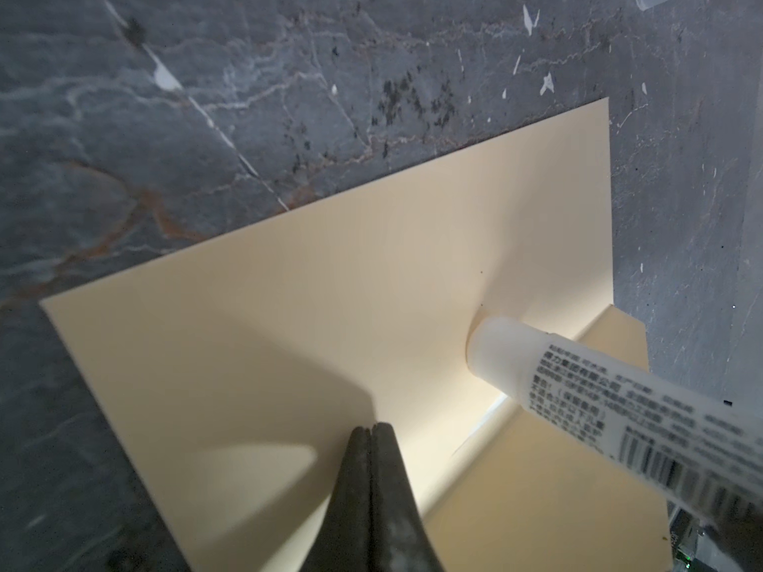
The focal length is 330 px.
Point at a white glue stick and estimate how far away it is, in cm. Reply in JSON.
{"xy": [732, 467], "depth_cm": 6.8}
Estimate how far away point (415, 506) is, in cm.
7.0
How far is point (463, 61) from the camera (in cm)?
10.8
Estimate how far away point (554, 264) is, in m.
0.152
